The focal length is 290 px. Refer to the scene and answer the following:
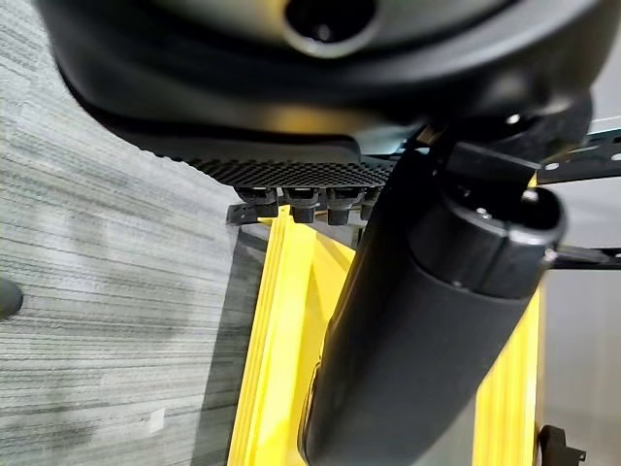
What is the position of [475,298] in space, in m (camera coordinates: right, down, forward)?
(0.029, 0.011, 0.057)

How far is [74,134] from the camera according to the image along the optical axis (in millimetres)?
459

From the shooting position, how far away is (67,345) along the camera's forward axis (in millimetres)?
442

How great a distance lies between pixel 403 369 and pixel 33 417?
1.964 ft

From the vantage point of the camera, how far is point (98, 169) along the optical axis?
1.563 feet

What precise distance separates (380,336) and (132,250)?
0.566m

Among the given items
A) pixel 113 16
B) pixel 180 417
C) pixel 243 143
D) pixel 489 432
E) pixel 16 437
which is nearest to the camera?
pixel 113 16

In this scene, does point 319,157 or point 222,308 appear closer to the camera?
point 319,157

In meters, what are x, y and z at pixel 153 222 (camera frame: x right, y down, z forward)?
(-0.315, -0.038, 0.537)

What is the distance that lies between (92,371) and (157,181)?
33.5 cm

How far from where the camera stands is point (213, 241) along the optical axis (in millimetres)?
629

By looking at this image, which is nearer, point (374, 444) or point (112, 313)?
point (374, 444)

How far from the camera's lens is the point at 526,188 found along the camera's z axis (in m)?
0.059

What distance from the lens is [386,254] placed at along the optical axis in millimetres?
61

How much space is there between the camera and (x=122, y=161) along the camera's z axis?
1.648 ft

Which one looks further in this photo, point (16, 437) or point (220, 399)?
point (220, 399)

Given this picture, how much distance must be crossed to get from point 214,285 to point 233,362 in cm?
18.2

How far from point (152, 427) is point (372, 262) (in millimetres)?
654

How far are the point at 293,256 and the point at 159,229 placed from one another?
253 millimetres

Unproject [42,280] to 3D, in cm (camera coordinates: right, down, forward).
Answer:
(-41.3, 5.3, 42.2)

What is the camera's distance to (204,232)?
612mm

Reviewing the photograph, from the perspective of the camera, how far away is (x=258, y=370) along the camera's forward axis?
50.0cm

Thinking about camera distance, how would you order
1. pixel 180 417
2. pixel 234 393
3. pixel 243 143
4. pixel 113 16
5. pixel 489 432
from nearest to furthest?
pixel 113 16
pixel 243 143
pixel 489 432
pixel 180 417
pixel 234 393
